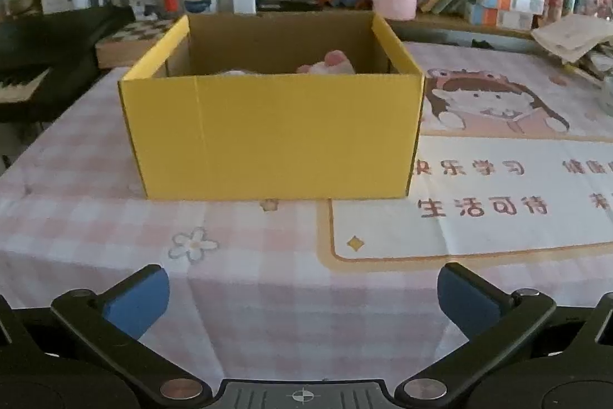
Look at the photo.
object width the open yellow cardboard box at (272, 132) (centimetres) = 23.2
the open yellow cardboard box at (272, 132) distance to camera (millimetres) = 319
